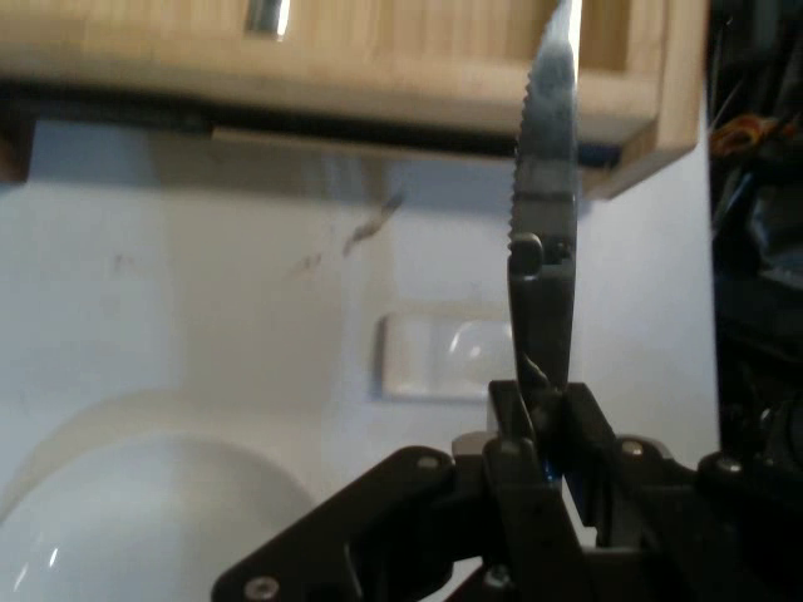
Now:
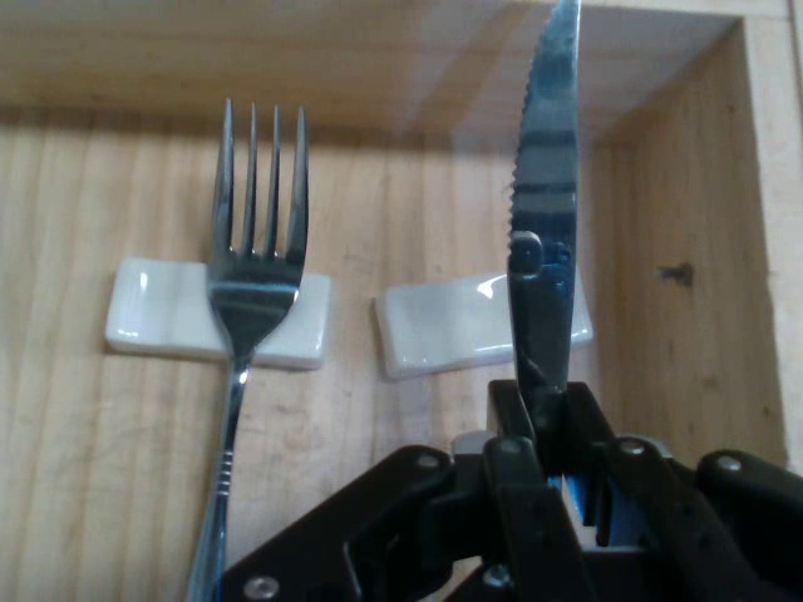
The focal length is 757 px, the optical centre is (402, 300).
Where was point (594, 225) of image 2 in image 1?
out of view
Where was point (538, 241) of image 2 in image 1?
moved
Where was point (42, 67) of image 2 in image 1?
out of view
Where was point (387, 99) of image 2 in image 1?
out of view
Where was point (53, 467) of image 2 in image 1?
out of view
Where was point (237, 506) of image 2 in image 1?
out of view
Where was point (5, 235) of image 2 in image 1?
out of view
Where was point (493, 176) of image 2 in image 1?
out of view
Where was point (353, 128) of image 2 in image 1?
out of view
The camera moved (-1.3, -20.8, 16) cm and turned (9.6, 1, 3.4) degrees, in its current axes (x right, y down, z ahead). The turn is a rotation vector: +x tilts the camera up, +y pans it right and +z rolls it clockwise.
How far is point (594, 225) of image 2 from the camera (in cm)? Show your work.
In image 1: out of view, so can't triangulate
Estimated depth: about 29.8 cm
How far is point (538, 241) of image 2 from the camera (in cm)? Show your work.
In image 1: it moved, so can't triangulate
Estimated depth: about 17.6 cm
